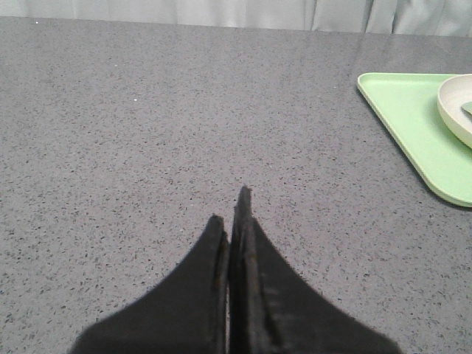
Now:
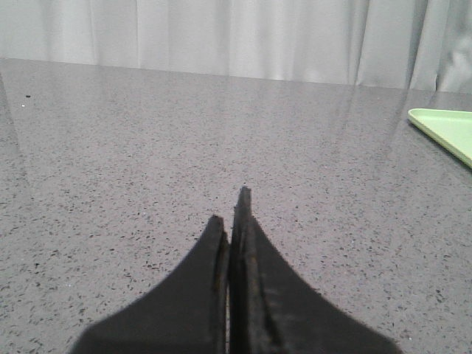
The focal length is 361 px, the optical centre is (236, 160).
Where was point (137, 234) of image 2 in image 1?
[85, 282]
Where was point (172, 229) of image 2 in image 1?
[118, 271]
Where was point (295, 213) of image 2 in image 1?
hidden
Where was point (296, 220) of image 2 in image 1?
hidden
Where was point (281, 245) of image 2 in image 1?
hidden
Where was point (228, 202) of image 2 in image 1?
[173, 227]
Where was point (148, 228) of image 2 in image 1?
[95, 273]
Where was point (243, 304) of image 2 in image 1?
on the gripper
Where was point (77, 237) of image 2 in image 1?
[27, 293]
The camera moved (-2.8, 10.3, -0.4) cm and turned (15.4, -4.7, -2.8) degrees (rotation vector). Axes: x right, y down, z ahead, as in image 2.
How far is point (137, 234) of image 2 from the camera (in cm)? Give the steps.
Same point in image 1: (85, 282)
Lens distortion: small
Without the rotation = (85, 282) rotated by (-15.4, 4.7, 2.8) degrees = (92, 389)
Shift in y = 389 - 234 = 155 px
Pixels from centre = 389 - 160 = 229 px
Depth = (focal length · move down - pixels from centre · move ahead) / shift = (361 · 10.3 - 229 · (-0.4)) / 155 = (3718.3 - (-91.6)) / 155 = 3809.9 / 155 = 24.6 cm
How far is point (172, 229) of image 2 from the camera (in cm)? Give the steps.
Same point in image 1: (118, 271)
Lens distortion: small
Without the rotation = (118, 271) rotated by (-15.4, 4.7, 2.8) degrees = (129, 379)
Shift in y = 379 - 229 = 150 px
Pixels from centre = 379 - 160 = 219 px
Depth = (focal length · move down - pixels from centre · move ahead) / shift = (361 · 10.3 - 219 · (-0.4)) / 150 = (3718.3 - (-87.6)) / 150 = 3805.9 / 150 = 25.4 cm
